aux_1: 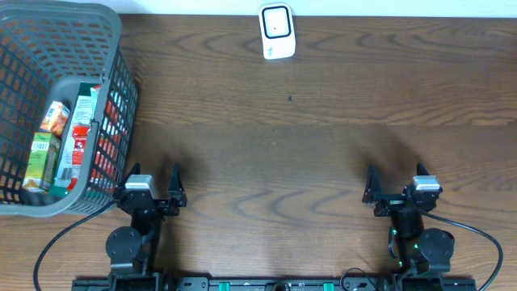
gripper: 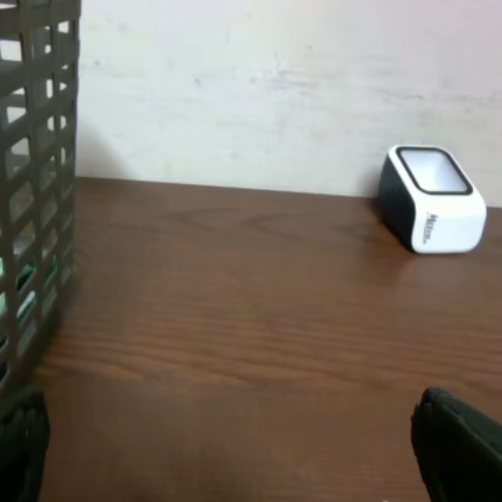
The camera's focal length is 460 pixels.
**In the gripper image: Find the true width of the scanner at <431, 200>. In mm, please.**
Width-wise, the scanner at <431, 200> comes in at 123 mm.

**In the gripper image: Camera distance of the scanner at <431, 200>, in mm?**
The scanner at <431, 200> appears at a camera distance of 482 mm.

